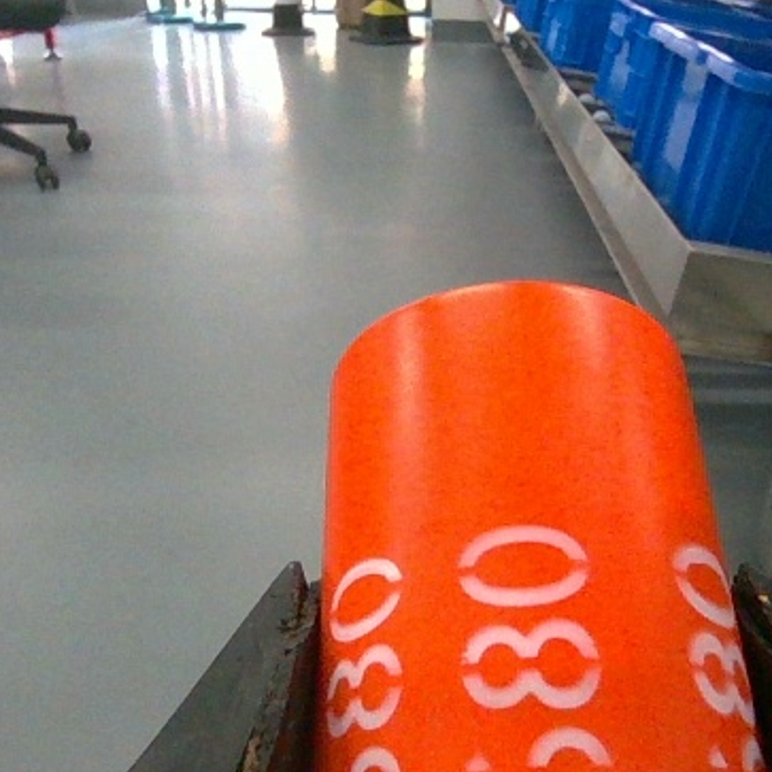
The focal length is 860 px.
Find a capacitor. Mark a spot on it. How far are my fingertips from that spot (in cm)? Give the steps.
Where the fingertips would meet: at (520, 601), depth: about 10.0 cm
Capacitor: at (517, 517), depth: about 7.8 cm
Ahead = object depth - fingertip depth = 7.8 - 10.0 = -2.2 cm
Right of the fingertips: about -0.2 cm
Down from the fingertips: about -1.3 cm
Straight-line distance = sqrt(ahead^2 + right^2 + down^2) = sqrt((-2.2)^2 + (-0.2)^2 + (-1.3)^2) = 2.6 cm
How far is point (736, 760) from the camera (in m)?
0.070
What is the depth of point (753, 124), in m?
0.778
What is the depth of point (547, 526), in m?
0.077
